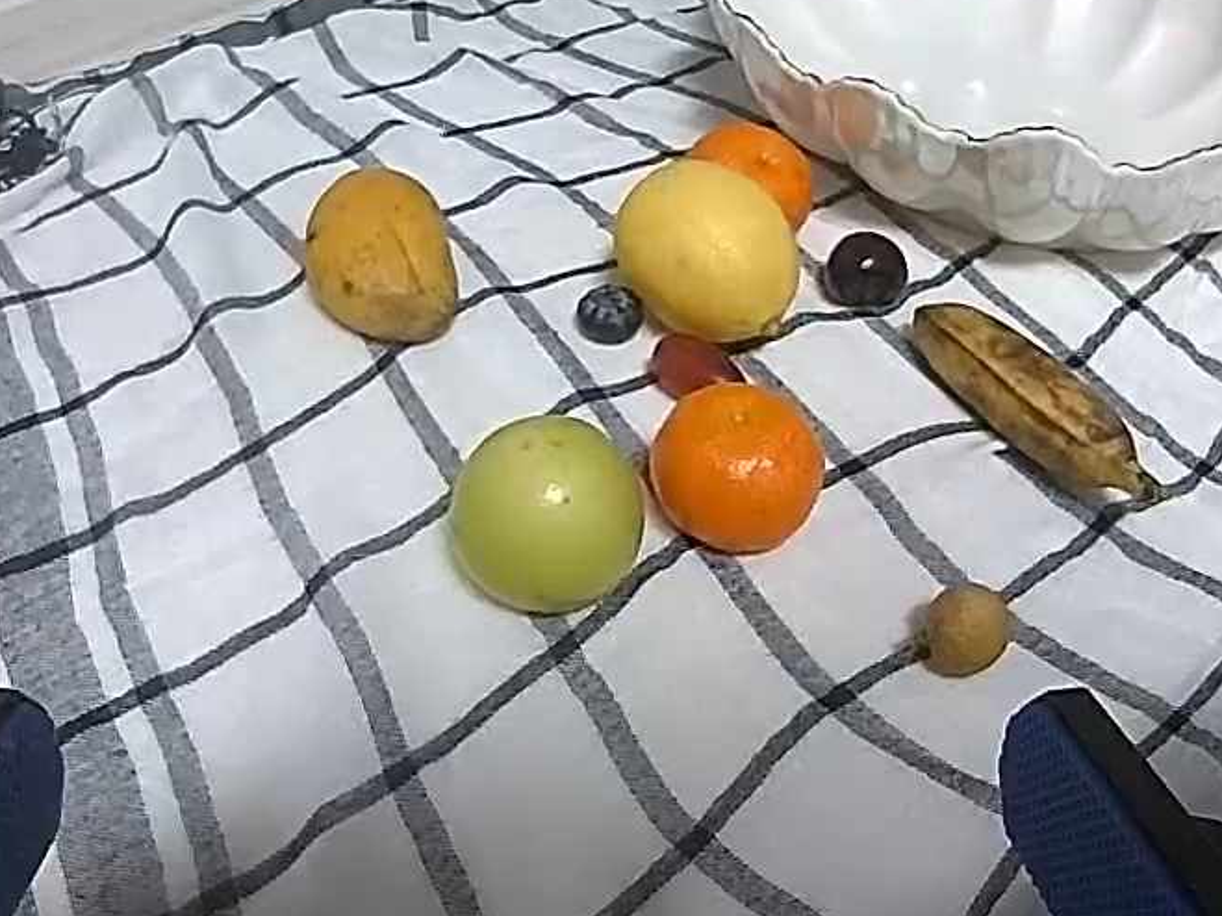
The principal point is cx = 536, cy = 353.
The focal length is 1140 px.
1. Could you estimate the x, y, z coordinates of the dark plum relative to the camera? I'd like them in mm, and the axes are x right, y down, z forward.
[111, -34, 374]
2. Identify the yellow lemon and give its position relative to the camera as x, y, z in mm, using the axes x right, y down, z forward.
[52, -37, 342]
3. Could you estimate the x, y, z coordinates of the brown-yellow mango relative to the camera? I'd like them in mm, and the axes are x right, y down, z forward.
[-49, -36, 363]
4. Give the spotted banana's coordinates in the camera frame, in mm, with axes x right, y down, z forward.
[146, 7, 312]
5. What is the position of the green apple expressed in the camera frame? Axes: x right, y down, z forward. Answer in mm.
[4, 33, 270]
